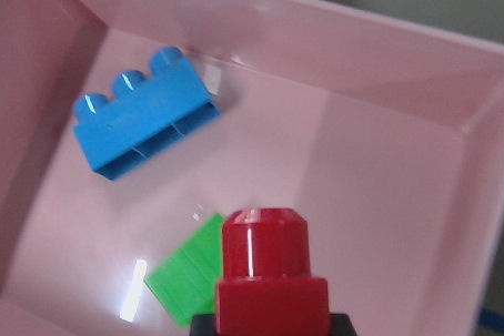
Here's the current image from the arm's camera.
compared to the box at column 371, row 123, the green block at column 183, row 281 is more to the left in this shot.
For the red block at column 272, row 319 to get to the blue block at column 154, row 110, it must be dragged across the image to the left.
Vertical direction of the red block at column 272, row 319 from the box at column 371, row 123 in the frame: down
Looking at the image, the green block at column 183, row 281 is positioned relative to the blue block at column 154, row 110 in this vertical direction: down.
Pushing the red block at column 272, row 319 to the green block at column 183, row 281 moves it, in depth from the camera, farther
toward the red block at column 272, row 319, the camera-relative depth direction for the blue block at column 154, row 110: closer
Pushing the box at column 371, row 123 to the red block at column 272, row 319 moves it, in depth from the camera, closer
